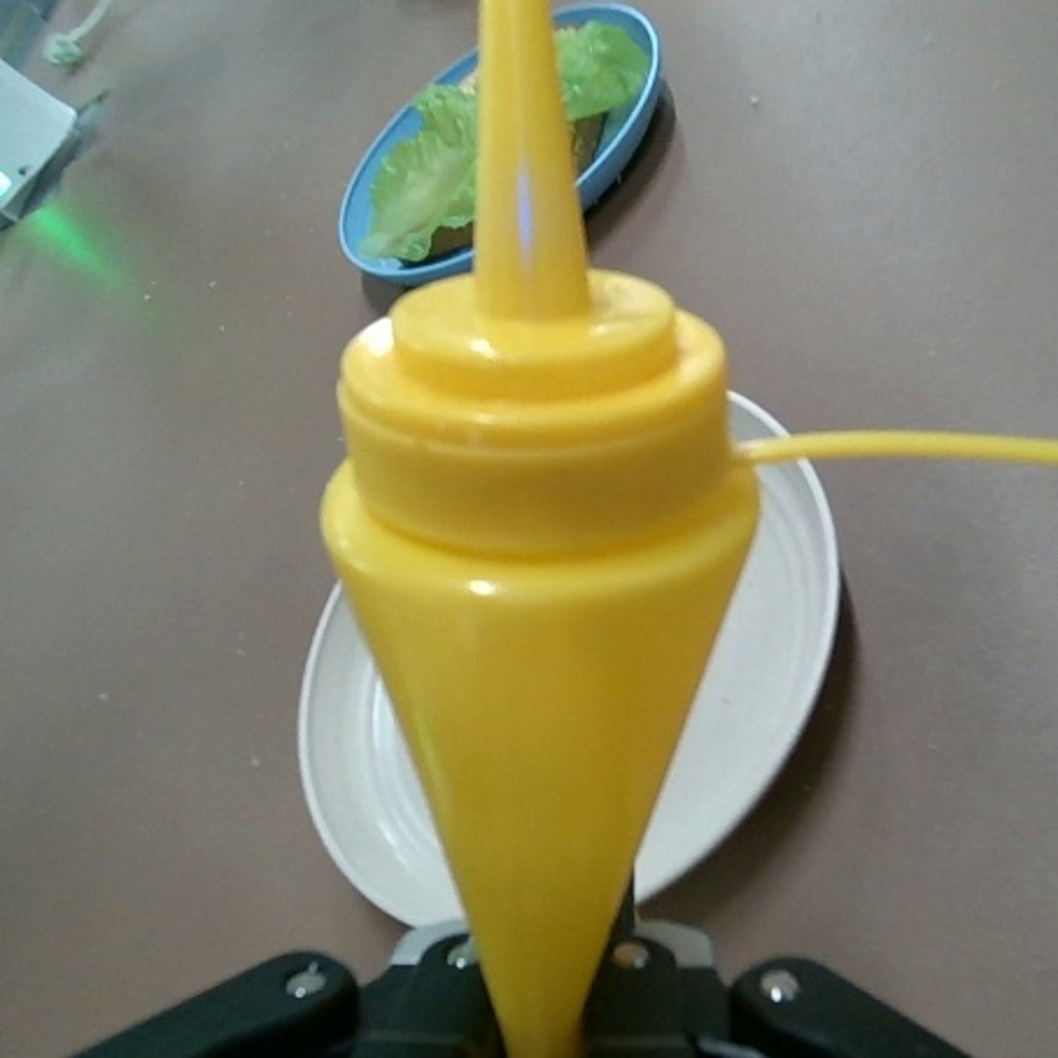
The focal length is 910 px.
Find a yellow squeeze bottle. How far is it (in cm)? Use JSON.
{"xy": [544, 502], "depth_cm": 8.5}
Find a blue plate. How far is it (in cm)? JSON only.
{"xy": [625, 127], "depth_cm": 41.0}
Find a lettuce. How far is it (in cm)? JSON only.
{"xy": [425, 175], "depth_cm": 45.3}
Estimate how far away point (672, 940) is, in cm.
13.2
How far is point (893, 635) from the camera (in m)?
0.263
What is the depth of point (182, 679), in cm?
40.2
